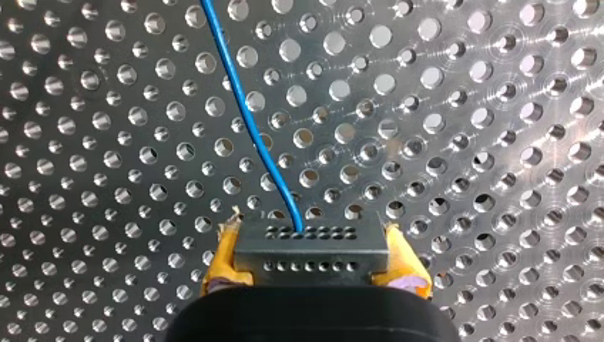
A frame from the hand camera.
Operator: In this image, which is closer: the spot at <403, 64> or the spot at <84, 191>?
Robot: the spot at <403, 64>
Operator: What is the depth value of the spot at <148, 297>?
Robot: about 24.9 centimetres
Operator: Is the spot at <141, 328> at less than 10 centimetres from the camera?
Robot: no
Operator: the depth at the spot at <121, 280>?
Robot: about 24.6 centimetres
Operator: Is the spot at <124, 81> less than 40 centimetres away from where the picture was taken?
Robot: yes
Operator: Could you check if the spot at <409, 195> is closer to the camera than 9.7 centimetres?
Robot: no
